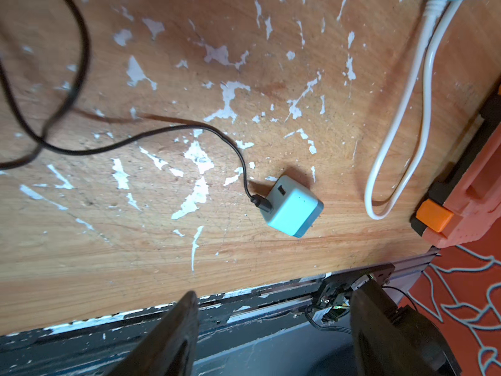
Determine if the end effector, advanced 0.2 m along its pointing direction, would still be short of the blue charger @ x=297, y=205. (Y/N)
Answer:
N
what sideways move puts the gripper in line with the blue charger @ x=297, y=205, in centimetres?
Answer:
From here, 2.1 cm to the right.
